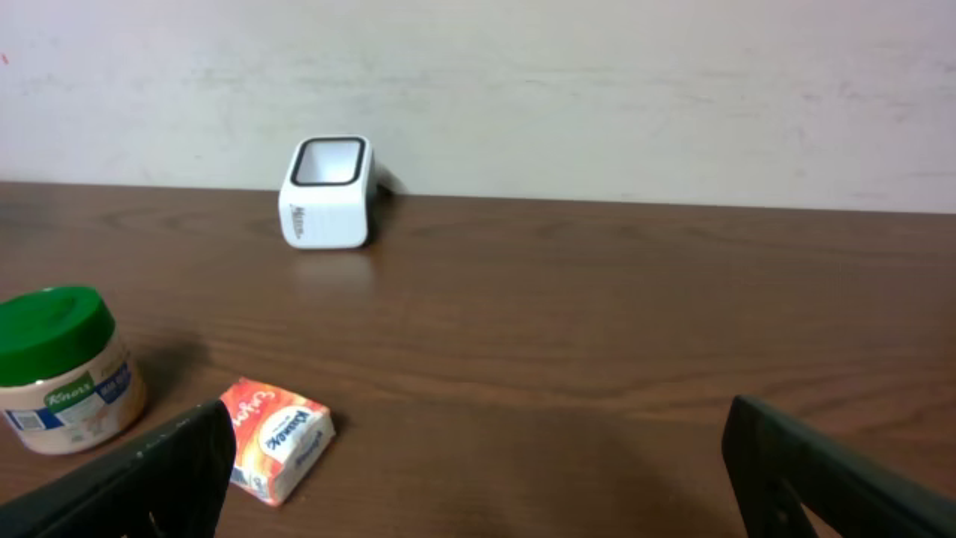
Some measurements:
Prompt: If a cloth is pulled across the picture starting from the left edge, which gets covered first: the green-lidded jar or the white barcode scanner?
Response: The green-lidded jar

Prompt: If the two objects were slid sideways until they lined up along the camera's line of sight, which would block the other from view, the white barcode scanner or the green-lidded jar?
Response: The green-lidded jar

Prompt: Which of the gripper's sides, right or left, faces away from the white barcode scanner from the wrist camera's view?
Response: Right

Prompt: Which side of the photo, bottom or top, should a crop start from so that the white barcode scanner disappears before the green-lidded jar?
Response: Top

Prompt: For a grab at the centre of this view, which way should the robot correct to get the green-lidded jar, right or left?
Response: Left

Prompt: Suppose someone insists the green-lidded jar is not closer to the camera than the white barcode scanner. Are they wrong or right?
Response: Wrong

